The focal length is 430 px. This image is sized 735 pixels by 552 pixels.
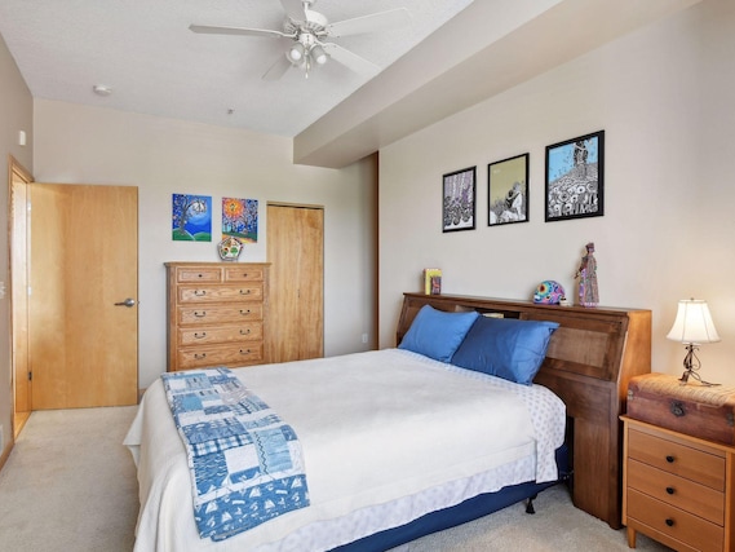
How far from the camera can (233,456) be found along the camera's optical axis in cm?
153

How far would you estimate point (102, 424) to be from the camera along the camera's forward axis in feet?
12.3

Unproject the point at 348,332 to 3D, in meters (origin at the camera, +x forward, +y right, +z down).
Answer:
(5.93, -0.26, 0.78)

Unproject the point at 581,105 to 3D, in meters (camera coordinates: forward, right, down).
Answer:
(2.74, 1.37, -1.09)

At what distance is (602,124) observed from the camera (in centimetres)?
263

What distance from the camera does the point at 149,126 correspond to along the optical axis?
465 cm

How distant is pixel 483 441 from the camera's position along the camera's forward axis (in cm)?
202

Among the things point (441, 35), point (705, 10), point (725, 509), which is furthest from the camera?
point (441, 35)

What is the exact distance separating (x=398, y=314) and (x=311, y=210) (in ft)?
6.56

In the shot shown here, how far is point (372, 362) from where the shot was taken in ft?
9.83

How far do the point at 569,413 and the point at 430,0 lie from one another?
2.55 m

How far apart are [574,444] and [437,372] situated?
0.85 metres

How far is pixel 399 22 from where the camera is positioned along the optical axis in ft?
7.92

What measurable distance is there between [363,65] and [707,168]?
6.77ft

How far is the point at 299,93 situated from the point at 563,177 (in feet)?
8.20

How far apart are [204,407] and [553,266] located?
233cm

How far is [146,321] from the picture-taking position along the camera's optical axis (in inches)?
183

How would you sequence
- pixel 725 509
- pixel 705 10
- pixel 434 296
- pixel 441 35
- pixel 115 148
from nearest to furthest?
1. pixel 725 509
2. pixel 705 10
3. pixel 441 35
4. pixel 434 296
5. pixel 115 148

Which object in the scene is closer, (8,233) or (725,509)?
(725,509)

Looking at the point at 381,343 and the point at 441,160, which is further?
the point at 381,343

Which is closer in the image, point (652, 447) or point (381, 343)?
point (652, 447)

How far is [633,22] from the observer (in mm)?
2350

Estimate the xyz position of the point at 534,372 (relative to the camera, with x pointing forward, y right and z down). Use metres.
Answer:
(2.44, 0.95, 0.55)
